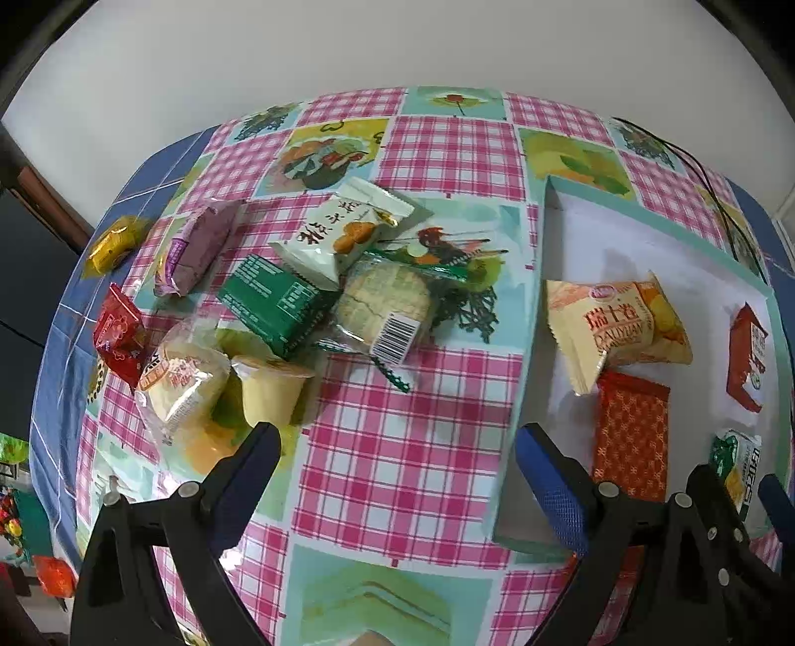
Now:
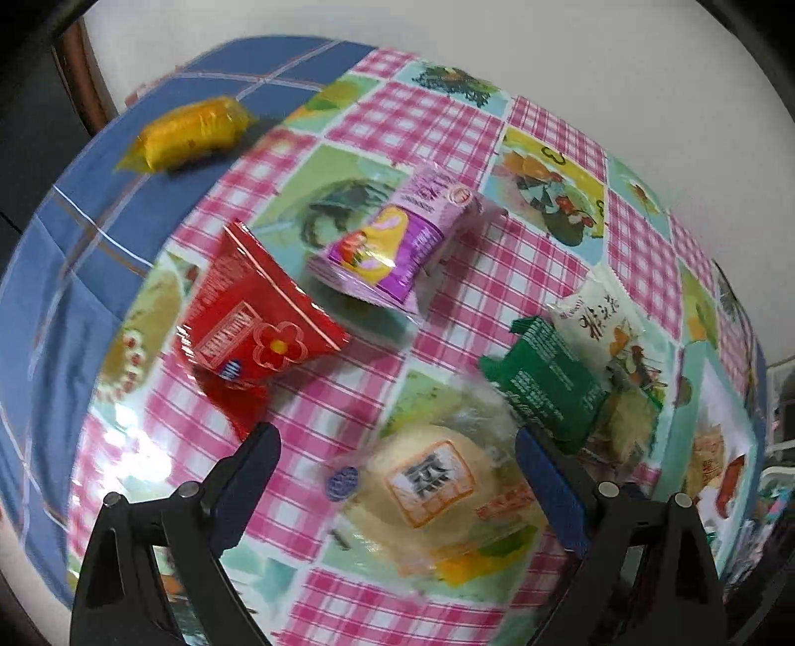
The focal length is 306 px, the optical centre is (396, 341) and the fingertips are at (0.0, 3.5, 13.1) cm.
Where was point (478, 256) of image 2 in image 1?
[245, 238]
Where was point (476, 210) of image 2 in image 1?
[212, 213]
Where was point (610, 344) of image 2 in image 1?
[336, 240]
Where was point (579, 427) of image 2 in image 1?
[281, 325]
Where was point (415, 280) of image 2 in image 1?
[174, 273]
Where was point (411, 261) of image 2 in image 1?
[169, 264]
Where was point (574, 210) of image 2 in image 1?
[339, 157]
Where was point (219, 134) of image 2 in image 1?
[124, 240]
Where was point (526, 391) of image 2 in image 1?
[230, 307]
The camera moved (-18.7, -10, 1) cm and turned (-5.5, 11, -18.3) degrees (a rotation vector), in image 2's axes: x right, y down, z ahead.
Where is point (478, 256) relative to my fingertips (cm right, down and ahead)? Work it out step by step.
In image 1: (245, 238)
Lens distortion: too large to triangulate
Estimated depth ≈ 18.4 cm
Right of the camera ≈ 5.2 cm
Down from the camera ≈ -5.4 cm
Offset = (right, down, depth) − fingertips = (5.2, -5.4, 18.4) − (0.0, 3.5, 13.1) = (5.2, -8.9, 5.3) cm
Would closing now pinch that exact spot? no
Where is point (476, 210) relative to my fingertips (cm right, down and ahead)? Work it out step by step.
In image 1: (212, 213)
Lens distortion: too large to triangulate
Estimated depth ≈ 15.1 cm
Right of the camera ≈ 4.3 cm
Down from the camera ≈ -7.1 cm
Offset = (right, down, depth) − fingertips = (4.3, -7.1, 15.1) − (0.0, 3.5, 13.1) = (4.3, -10.6, 2.0) cm
Would closing now pinch that exact spot? no
